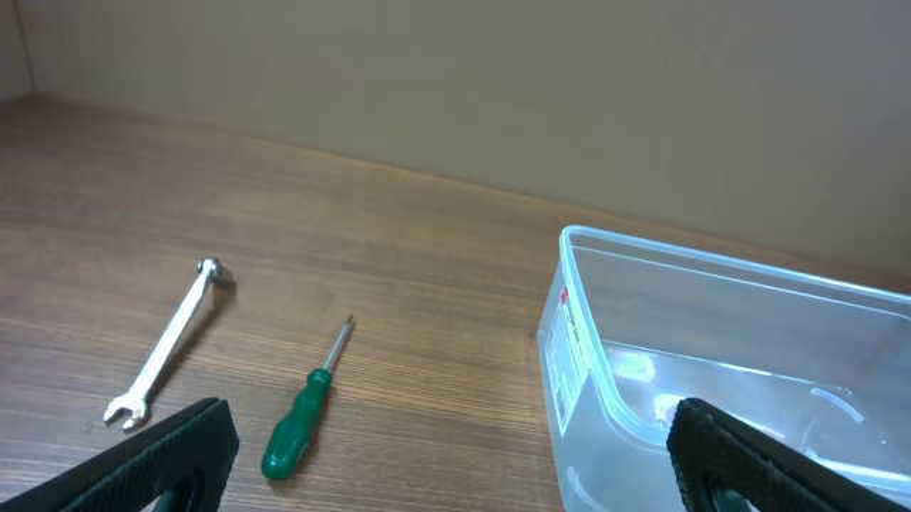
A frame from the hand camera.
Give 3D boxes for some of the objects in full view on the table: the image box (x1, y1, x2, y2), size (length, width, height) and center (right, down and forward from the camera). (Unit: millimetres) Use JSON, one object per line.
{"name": "green screwdriver", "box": [262, 314, 354, 481], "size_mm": [90, 18, 16], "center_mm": [-86, 91, 271]}

